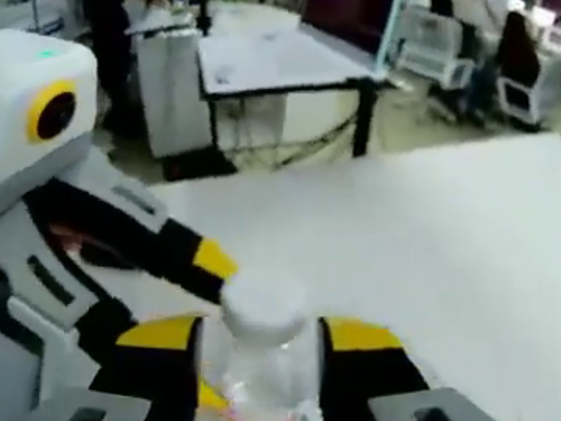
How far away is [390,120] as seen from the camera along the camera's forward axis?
8.261ft

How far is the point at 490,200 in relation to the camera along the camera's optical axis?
0.463 m

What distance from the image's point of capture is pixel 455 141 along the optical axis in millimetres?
2322

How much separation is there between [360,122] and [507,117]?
2494 mm

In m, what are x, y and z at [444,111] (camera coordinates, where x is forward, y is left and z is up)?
(2.585, -1.482, 0.835)

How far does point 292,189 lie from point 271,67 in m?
0.180

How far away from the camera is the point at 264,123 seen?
210.5 centimetres

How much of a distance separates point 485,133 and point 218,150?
230.1 cm

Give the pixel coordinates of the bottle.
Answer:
(265,354)

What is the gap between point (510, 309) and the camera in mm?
302

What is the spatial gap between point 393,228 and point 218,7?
2.587 meters

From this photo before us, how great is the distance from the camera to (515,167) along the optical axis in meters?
0.550

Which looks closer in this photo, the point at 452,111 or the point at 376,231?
the point at 376,231

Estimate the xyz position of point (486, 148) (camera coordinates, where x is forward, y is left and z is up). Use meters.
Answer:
(0.602, -0.447, 0.118)

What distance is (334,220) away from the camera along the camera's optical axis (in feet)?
1.364

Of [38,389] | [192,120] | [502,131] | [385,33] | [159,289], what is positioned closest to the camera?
[38,389]

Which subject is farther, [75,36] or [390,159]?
[75,36]

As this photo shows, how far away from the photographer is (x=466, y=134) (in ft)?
7.988
